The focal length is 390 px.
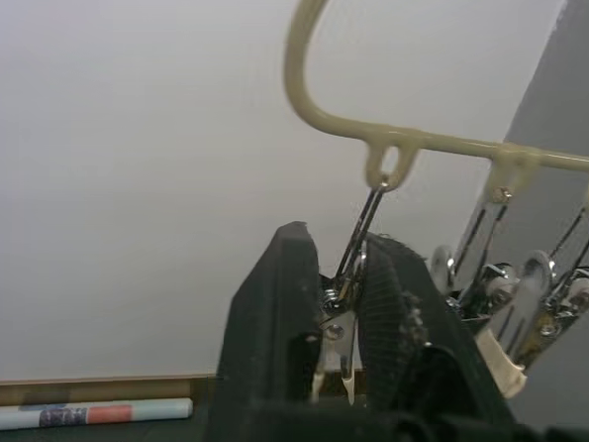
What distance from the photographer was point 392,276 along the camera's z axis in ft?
0.25

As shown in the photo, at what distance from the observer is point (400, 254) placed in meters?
0.08

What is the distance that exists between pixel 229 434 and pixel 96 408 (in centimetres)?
102.1

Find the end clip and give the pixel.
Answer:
[341,323]

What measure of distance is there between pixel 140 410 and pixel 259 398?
100.9 cm

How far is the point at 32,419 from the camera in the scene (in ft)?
2.82

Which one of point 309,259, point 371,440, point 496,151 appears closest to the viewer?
point 371,440

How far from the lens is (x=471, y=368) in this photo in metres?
0.06

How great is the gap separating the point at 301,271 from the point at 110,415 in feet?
3.34

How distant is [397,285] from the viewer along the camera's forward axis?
0.241ft

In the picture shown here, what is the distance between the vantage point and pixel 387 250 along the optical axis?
8.5 centimetres

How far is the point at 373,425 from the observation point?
0.171 ft

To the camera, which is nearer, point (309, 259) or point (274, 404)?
point (274, 404)

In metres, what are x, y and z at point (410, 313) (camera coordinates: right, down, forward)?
(0.020, 0.016, 0.068)

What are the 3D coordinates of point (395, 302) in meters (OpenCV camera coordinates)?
(0.018, 0.015, 0.071)

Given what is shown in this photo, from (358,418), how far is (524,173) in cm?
15.8

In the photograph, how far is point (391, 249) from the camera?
8.5 centimetres

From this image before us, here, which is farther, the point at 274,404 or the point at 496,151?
the point at 496,151
